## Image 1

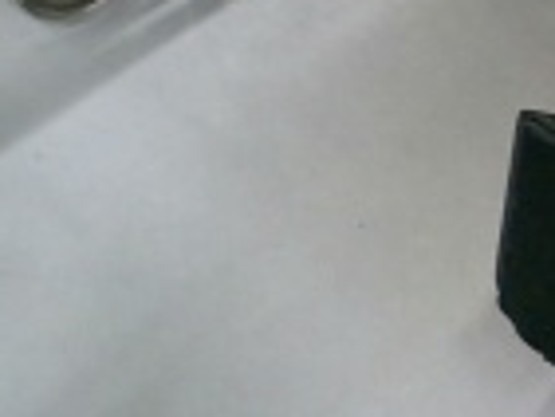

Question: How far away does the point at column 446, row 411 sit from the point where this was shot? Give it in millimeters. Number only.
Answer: 187

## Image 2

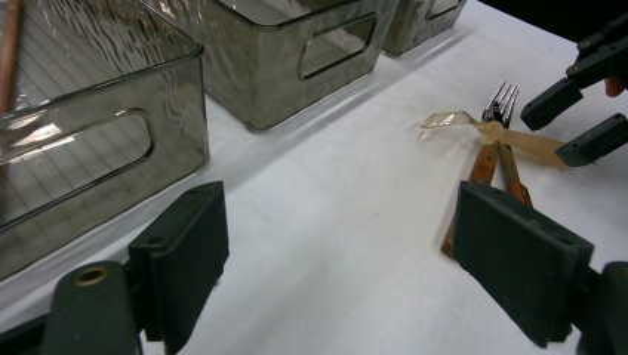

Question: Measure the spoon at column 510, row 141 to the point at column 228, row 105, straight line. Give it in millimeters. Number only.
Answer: 213

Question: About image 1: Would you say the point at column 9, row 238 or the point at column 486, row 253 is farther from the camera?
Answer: point at column 486, row 253

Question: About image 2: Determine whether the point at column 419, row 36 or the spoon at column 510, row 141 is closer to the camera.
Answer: spoon at column 510, row 141

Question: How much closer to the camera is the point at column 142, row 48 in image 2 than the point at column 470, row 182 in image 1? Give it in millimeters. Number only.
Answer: 45

